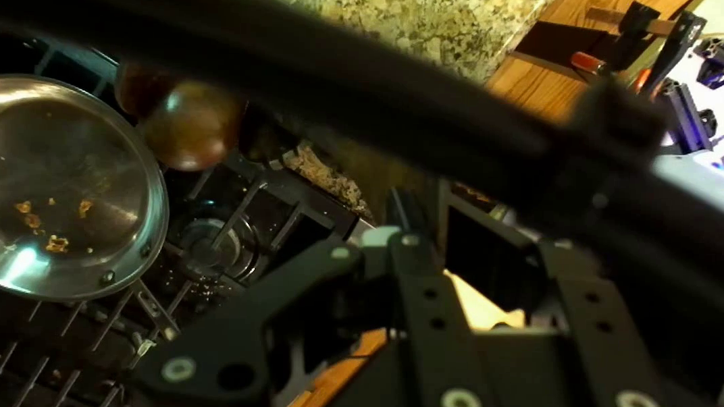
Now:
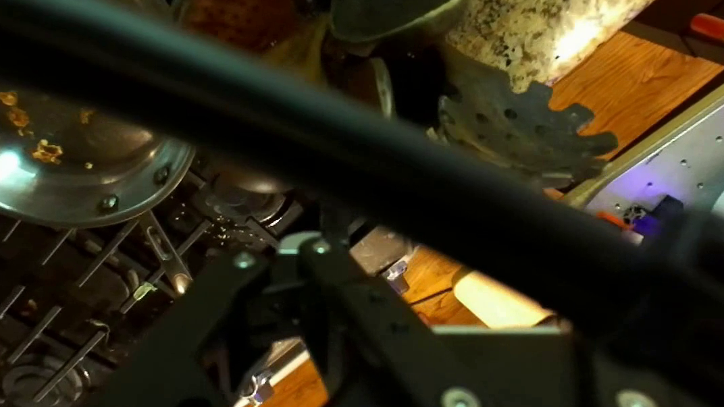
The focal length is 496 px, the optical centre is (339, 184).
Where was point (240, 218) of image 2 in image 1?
[216, 275]
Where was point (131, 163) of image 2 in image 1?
[122, 244]
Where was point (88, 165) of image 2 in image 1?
[89, 249]
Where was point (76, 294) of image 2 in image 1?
[92, 359]
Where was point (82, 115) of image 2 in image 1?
[80, 212]
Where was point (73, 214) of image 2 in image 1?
[80, 290]
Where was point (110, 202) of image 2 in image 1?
[108, 277]
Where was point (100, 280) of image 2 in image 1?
[108, 344]
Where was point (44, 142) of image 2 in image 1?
[53, 236]
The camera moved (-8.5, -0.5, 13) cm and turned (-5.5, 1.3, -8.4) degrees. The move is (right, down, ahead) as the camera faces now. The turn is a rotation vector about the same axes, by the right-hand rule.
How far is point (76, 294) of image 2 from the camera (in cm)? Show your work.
Match in image 1: (92, 359)
Lens distortion: small
Without the rotation = (92, 359) rotated by (5.5, -1.3, 8.4) degrees = (65, 271)
Parallax in y = 271 - 294 = -23 px
Pixels from centre = 271 - 184 = 87 px
Depth = (focal length * move down - pixels from centre * move ahead) / parallax = (496 * (-0.5) - 87 * 13) / (-23) = (-248 - 1131) / (-23) = -1379 / (-23) = 60.0 cm
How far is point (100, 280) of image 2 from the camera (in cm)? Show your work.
Match in image 1: (108, 344)
Lens distortion: small
Without the rotation = (108, 344) rotated by (5.5, -1.3, 8.4) degrees = (82, 259)
Parallax in y = 259 - 280 = -21 px
Pixels from centre = 259 - 184 = 75 px
Depth = (focal length * move down - pixels from centre * move ahead) / parallax = (496 * (-0.5) - 75 * 13) / (-21) = (-248 - 975) / (-21) = -1223 / (-21) = 58.2 cm
